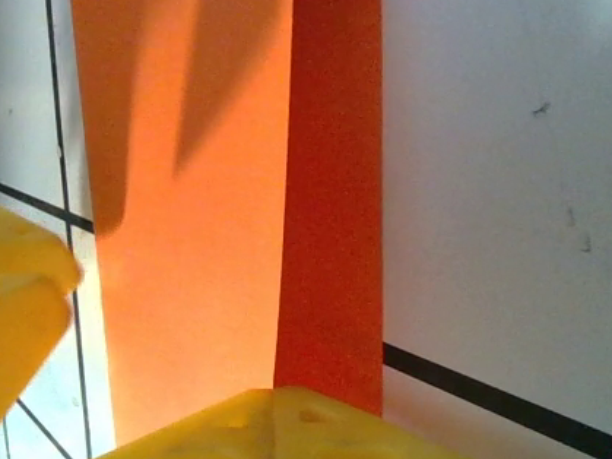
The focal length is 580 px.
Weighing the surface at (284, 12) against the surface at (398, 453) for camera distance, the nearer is the surface at (398, 453).
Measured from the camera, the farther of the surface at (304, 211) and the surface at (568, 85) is the surface at (304, 211).
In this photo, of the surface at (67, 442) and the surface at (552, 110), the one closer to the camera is the surface at (552, 110).
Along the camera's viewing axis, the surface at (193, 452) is 7.1cm out.
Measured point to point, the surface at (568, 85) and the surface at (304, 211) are 4.4cm apart.
